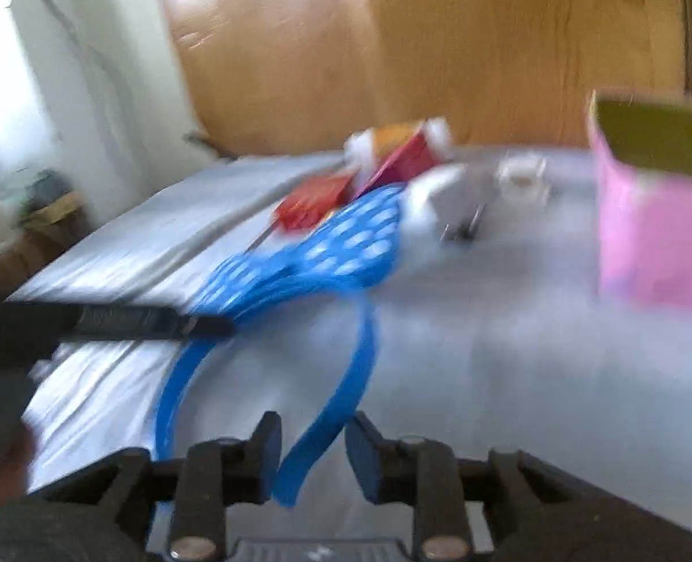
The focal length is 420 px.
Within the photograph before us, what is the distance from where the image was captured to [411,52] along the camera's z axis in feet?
1.414

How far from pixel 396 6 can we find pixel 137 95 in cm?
49.6

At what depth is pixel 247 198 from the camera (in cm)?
47.7

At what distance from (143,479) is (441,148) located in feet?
1.302

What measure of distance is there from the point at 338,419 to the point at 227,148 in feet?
1.984

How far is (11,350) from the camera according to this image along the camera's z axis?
11.3 cm

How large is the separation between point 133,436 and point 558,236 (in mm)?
285

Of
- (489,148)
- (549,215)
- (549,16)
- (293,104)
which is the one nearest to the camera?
(549,215)

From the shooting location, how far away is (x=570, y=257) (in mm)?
236

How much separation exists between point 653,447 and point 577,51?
0.403 metres

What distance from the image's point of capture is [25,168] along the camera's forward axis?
682 mm

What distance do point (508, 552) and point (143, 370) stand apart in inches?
9.58

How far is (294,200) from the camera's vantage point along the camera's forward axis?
1.176 ft

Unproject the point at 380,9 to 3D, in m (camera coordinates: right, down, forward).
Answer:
(0.043, -0.308, 0.411)

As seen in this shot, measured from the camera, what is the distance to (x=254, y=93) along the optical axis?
55.5cm

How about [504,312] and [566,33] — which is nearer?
[504,312]

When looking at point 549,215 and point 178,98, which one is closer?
point 549,215

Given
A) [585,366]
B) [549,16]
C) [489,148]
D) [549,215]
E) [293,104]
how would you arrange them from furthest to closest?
[293,104] > [489,148] > [549,16] > [549,215] > [585,366]

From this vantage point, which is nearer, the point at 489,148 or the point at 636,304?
the point at 636,304

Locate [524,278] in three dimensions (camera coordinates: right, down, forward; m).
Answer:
(0.102, -0.003, 0.229)

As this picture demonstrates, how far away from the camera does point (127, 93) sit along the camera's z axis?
0.656m

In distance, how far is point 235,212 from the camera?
42.3 centimetres

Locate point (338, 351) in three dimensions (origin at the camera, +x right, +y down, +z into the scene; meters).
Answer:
(-0.004, 0.036, 0.215)
